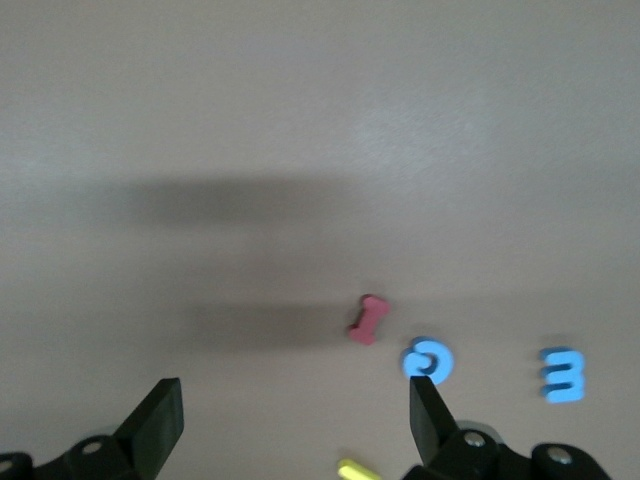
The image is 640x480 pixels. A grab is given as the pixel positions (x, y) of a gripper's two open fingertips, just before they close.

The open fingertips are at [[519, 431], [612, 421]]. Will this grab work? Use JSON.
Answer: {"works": false, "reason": "misses"}

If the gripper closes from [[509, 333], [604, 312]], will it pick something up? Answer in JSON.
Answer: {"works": false, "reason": "misses"}

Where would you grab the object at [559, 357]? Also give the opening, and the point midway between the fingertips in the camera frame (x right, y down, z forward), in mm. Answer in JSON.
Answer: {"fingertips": [[513, 380], [608, 364]], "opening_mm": 64, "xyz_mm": [163, 89, 261]}

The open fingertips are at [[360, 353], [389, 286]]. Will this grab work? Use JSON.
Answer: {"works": true}

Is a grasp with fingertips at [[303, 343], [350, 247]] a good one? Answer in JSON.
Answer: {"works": false, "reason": "misses"}

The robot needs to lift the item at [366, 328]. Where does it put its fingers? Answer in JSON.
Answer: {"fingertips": [[363, 365], [376, 269]]}

